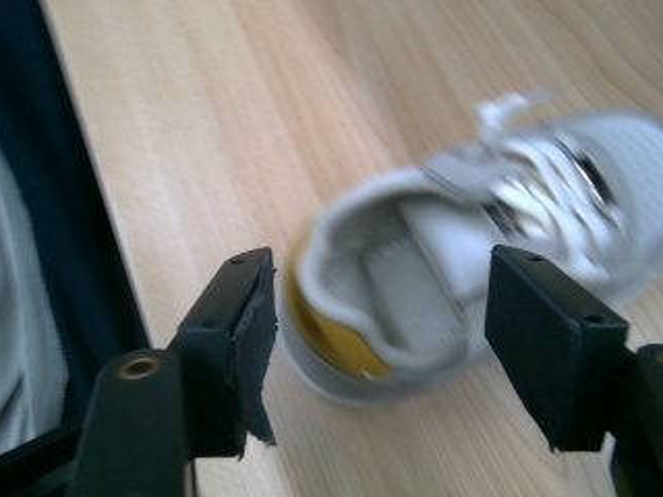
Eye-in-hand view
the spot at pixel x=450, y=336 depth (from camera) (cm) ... 16.4
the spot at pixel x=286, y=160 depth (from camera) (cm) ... 19.5
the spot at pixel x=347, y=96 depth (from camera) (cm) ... 20.4
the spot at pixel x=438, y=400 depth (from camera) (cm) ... 16.5
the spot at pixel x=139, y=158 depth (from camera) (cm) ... 19.7
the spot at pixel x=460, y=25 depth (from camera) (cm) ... 21.4
